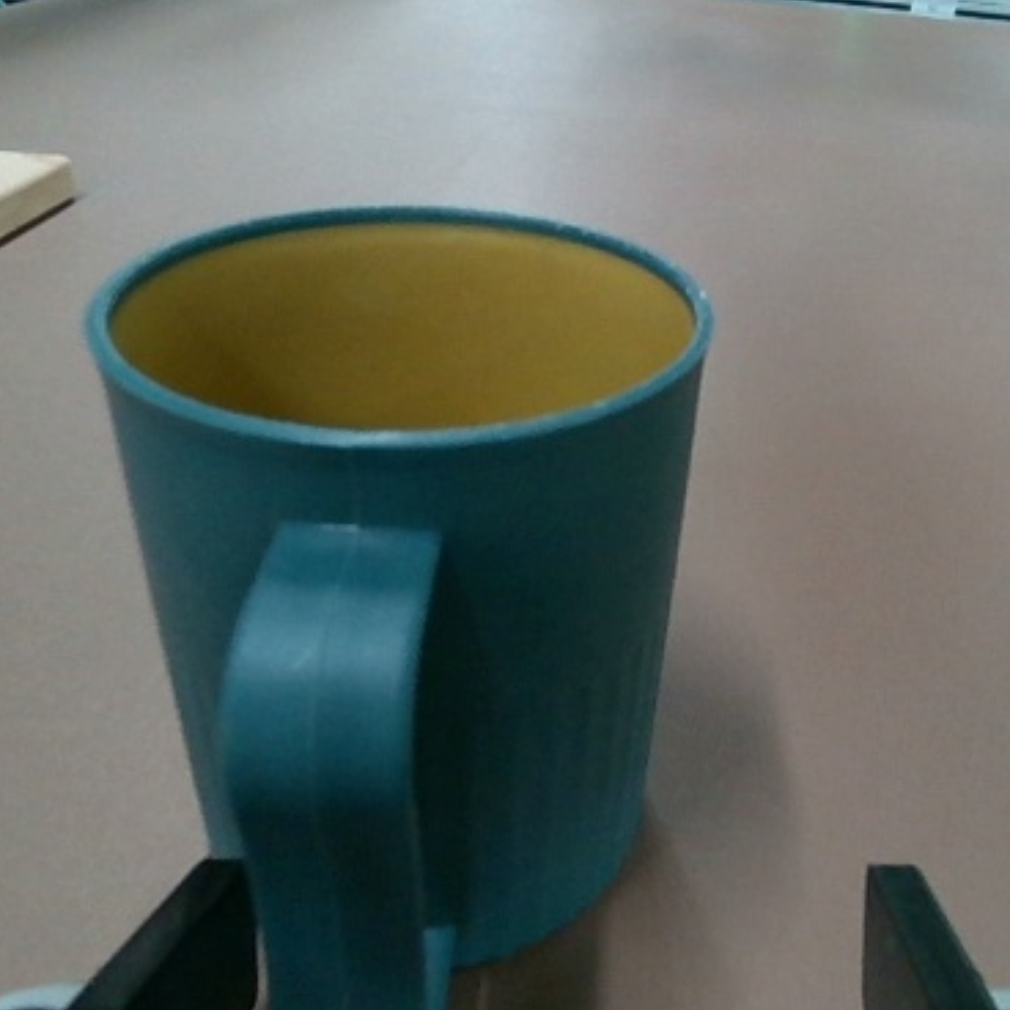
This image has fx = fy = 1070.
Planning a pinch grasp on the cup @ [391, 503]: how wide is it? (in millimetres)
67 millimetres
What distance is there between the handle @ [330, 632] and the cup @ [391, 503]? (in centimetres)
1.7 centimetres
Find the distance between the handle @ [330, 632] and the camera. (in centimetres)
10.1 centimetres
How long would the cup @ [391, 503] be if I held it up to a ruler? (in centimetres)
11.5 centimetres
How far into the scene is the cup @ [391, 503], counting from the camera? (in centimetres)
11.2 centimetres
